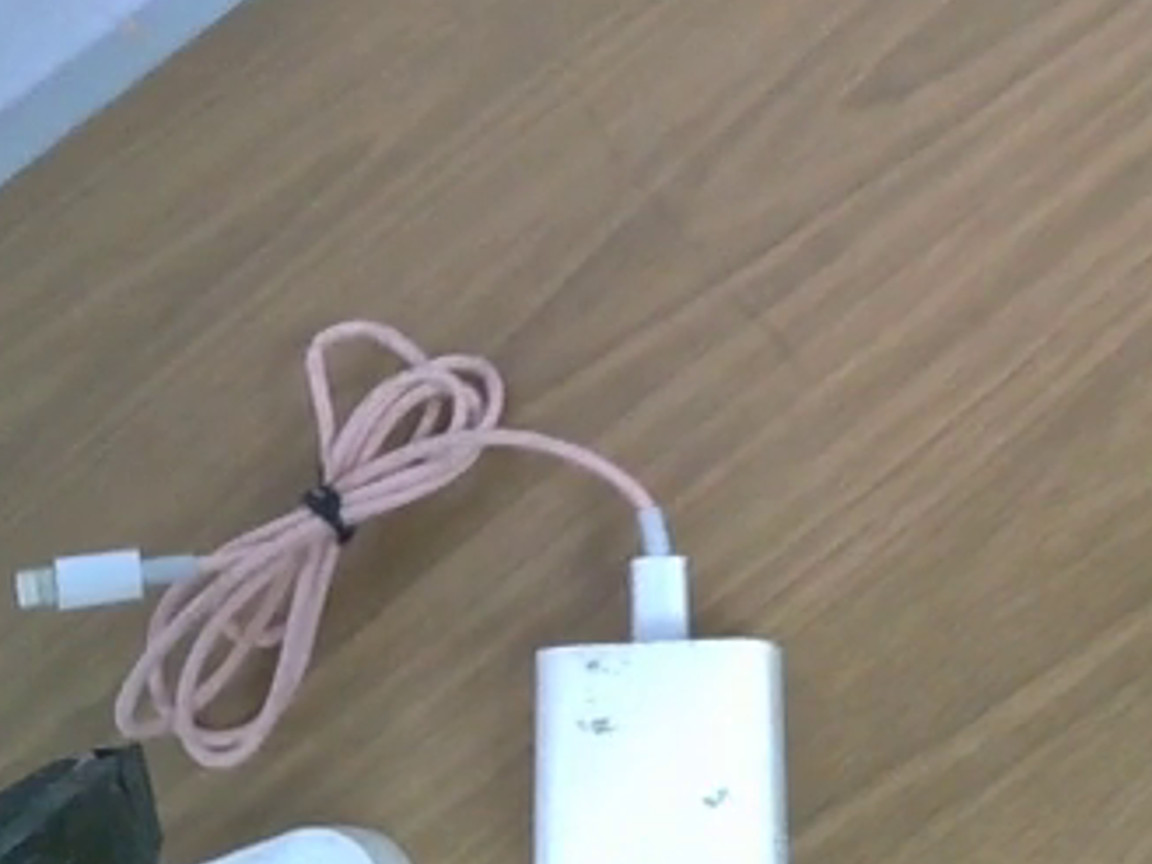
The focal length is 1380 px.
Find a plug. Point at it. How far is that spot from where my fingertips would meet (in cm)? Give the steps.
Where the fingertips would meet: pixel (737, 839), depth ≈ 9.5 cm
Plug: pixel (656, 725), depth ≈ 23.3 cm
Ahead = object depth - fingertip depth = 23.3 - 9.5 = 13.8 cm
Right of the fingertips ≈ -1.3 cm
Down from the fingertips ≈ 3.0 cm
Total distance = √(ahead² + right² + down²) = √(13.8² + (-1.3)² + 3.0²) = 14.2 cm
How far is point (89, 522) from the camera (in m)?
0.298
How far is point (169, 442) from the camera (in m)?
0.300
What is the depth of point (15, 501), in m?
0.303
